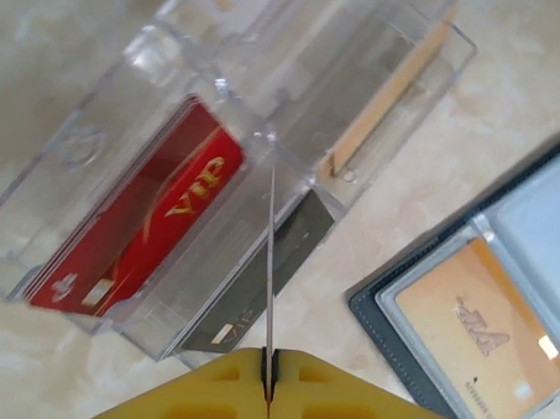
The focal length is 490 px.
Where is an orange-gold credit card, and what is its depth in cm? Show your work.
Pixel: (465, 307)
Edges: (435, 266), (533, 408)
Span in the image = √((533 − 435)² + (408 − 266)²) = 173 px
Actual span ≈ 8.7 cm
Depth = focal length × actual span ÷ span in the image = 490 × 8.7 ÷ 173 = 24.6 cm
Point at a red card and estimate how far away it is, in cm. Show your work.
Pixel: (114, 251)
Edges: (63, 310), (220, 126)
Span in the image = √((220 − 63)² + (310 − 126)²) = 242 px
Actual span ≈ 8.4 cm
Depth = focal length × actual span ÷ span in the image = 490 × 8.4 ÷ 242 = 17.0 cm
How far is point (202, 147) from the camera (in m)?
0.172
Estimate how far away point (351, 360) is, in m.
0.249
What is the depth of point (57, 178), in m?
0.156
